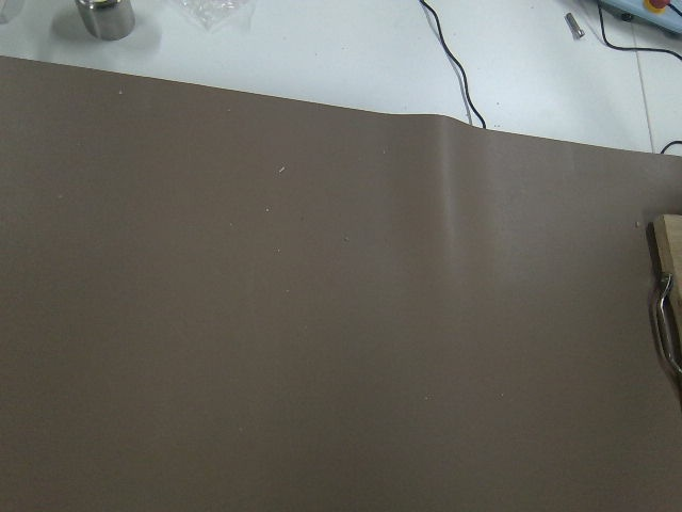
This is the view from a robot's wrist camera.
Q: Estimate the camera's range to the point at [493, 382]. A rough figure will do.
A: ~0.44 m.
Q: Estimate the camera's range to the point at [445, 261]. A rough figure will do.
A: ~0.47 m.
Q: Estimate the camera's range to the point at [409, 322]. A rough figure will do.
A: ~0.44 m.
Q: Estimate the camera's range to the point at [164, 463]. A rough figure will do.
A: ~0.37 m.
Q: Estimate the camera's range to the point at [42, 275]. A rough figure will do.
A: ~0.40 m.
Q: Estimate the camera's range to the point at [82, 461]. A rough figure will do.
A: ~0.36 m.
